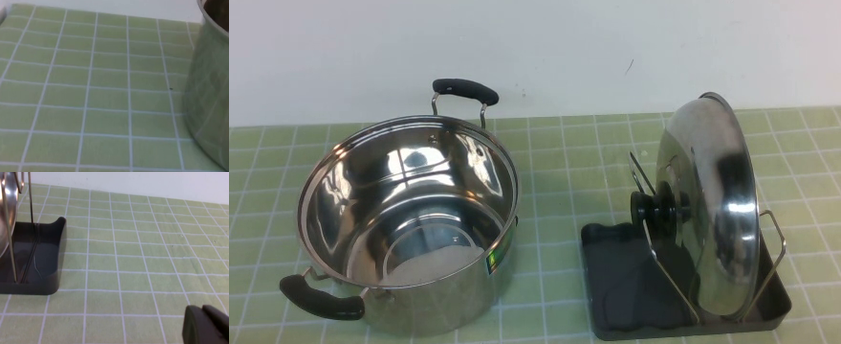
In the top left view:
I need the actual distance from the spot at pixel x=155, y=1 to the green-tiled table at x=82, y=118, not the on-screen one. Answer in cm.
About 28.3 centimetres.
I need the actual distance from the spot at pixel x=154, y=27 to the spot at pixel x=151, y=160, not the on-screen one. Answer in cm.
About 28.3 centimetres.
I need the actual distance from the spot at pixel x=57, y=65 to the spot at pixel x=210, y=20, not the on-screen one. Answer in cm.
About 23.0 centimetres.
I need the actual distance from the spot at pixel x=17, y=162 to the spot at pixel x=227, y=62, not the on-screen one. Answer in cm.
About 20.0 centimetres.
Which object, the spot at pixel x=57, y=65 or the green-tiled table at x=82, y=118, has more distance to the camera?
The more distant is the spot at pixel x=57, y=65.
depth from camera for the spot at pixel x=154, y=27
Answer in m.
Somewhere near 0.553 metres.
